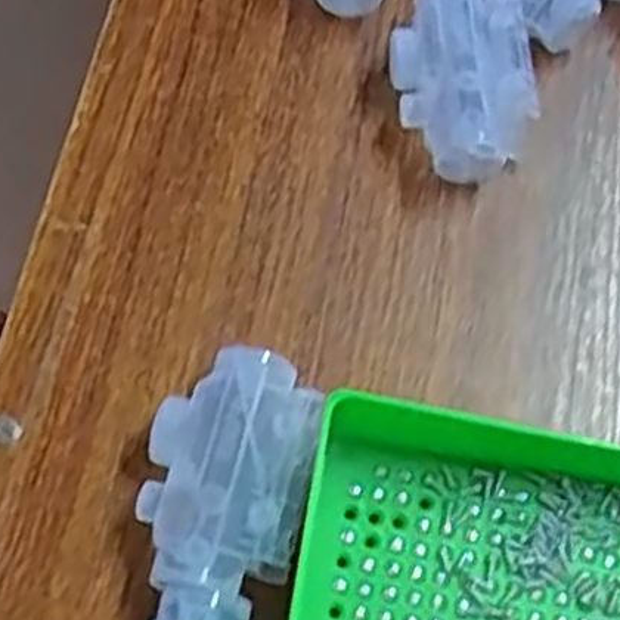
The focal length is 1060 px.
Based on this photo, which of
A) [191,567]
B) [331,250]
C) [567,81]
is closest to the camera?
[191,567]

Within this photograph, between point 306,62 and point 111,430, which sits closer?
point 111,430

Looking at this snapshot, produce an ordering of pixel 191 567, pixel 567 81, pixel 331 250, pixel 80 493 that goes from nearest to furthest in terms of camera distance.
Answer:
pixel 191 567 < pixel 80 493 < pixel 331 250 < pixel 567 81

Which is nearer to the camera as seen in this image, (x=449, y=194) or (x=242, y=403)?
(x=242, y=403)

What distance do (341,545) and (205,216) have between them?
118mm

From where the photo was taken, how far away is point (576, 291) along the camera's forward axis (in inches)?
13.75

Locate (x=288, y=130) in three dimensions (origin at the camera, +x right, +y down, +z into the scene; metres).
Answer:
(-0.007, -0.061, 0.366)

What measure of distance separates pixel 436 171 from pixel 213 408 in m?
0.116

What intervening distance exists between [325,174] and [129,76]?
7.6cm

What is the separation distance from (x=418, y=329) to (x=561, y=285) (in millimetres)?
52

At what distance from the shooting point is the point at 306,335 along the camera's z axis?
1.105ft

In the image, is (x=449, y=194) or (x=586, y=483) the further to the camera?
(x=449, y=194)

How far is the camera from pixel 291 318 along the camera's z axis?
13.37 inches

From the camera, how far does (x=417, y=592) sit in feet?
0.966

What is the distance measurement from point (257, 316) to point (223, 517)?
7.7 centimetres

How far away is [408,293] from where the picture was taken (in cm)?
34.5

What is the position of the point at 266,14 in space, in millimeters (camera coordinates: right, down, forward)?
(-15, -106, 386)

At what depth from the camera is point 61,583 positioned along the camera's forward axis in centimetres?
30.0

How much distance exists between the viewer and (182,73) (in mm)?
371

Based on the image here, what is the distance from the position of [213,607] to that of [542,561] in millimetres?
94

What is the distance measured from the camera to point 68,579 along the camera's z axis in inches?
11.84

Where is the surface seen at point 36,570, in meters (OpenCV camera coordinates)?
(-0.077, 0.073, 0.301)

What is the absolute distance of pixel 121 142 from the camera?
0.359 metres
